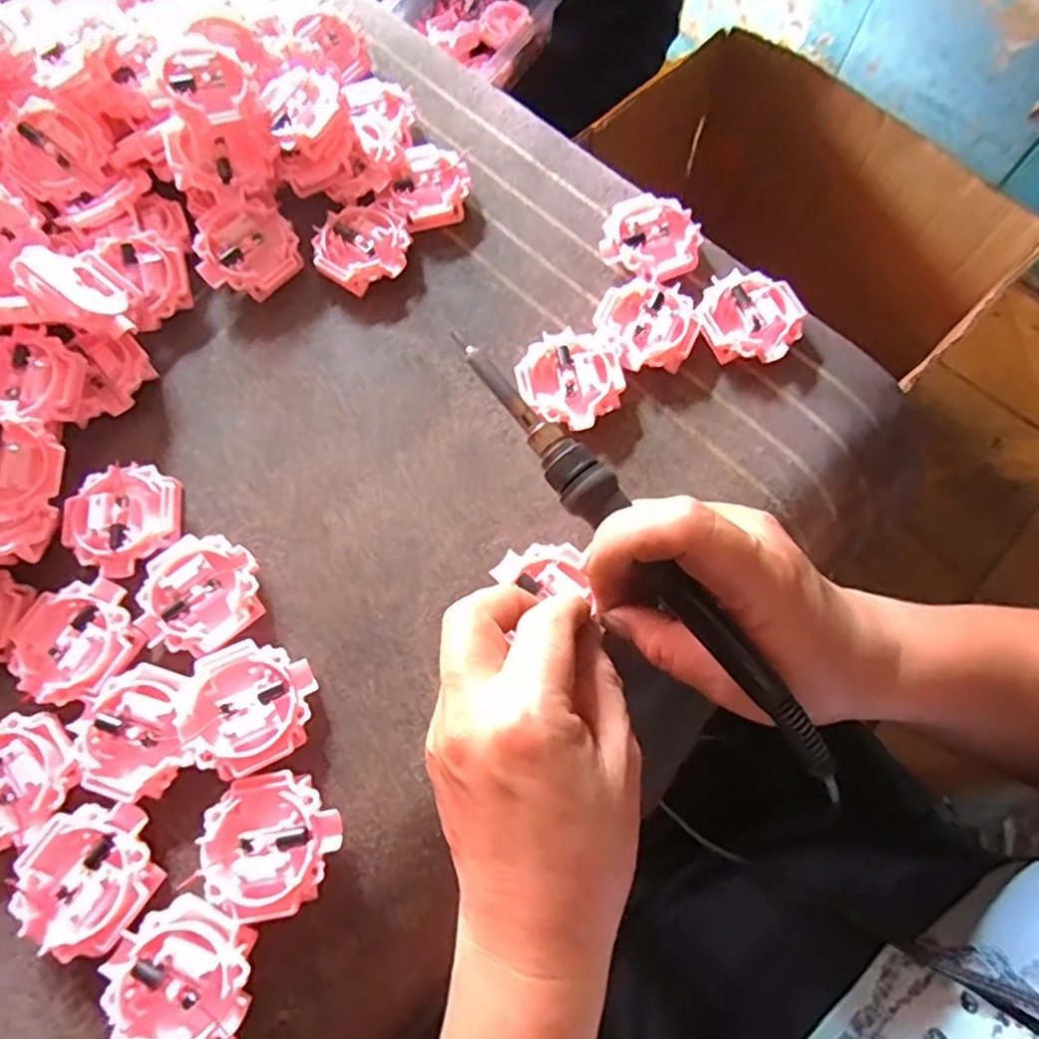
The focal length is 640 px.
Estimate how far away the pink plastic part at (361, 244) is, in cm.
36.3
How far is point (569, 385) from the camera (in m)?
0.325
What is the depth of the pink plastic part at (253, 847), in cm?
26.2
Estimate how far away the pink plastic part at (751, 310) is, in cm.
34.2
